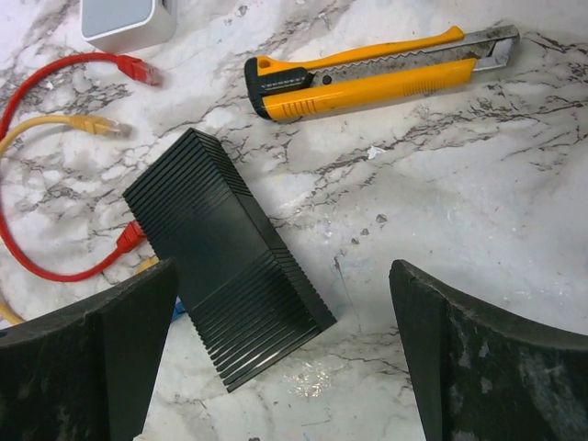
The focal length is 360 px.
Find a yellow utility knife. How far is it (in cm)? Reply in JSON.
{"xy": [378, 73], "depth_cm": 19.0}
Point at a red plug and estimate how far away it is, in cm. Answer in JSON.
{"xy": [133, 68], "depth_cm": 25.3}
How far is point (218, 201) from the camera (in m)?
0.204
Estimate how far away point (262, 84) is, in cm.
20.6
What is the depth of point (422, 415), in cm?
11.4
